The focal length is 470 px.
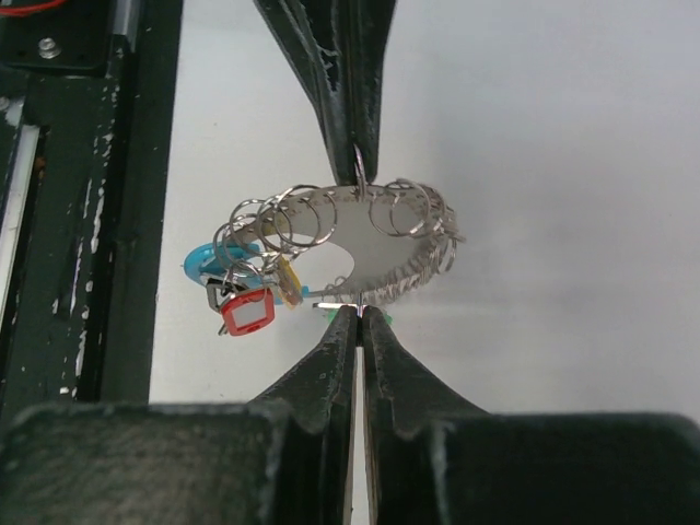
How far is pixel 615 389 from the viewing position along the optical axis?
333 millimetres

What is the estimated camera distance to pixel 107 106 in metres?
0.353

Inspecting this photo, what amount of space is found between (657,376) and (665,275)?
85mm

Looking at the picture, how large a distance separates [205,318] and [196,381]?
0.040 meters

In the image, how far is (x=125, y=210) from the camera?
0.341 meters

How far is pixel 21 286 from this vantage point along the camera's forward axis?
0.308m

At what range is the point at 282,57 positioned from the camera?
392 mm

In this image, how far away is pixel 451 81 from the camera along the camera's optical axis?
40.8 cm

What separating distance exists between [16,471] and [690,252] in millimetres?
466

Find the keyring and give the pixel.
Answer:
(420, 266)

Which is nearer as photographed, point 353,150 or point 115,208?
point 353,150

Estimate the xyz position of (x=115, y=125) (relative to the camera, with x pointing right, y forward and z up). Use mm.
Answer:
(-173, 351, 101)

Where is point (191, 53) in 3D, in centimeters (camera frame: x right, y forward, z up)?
(-12.7, 38.1, 16.9)

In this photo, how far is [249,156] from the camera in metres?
0.357

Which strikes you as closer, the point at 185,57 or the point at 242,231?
the point at 242,231

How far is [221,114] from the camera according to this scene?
1.200ft

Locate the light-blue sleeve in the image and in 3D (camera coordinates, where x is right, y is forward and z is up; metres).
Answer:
(203,260), at (-0.060, 0.195, 0.001)

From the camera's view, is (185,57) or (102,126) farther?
(185,57)

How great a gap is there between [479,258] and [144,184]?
0.254 meters
